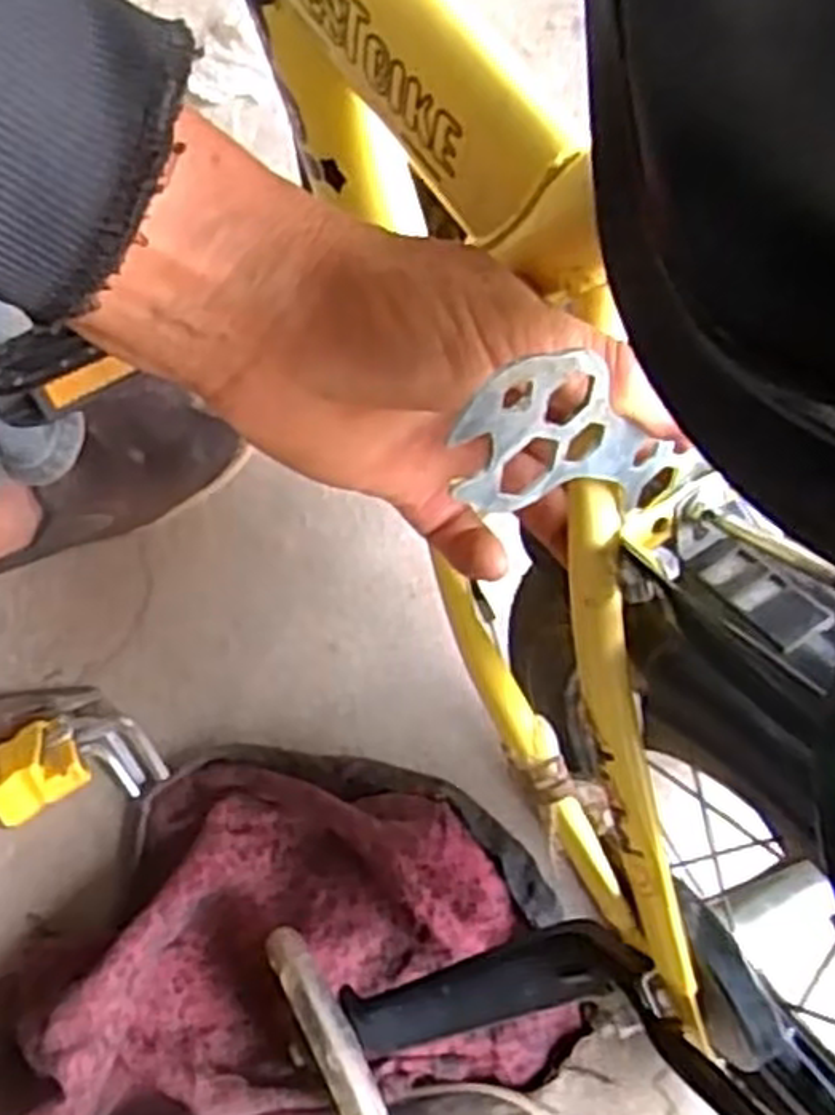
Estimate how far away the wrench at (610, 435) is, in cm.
27.6
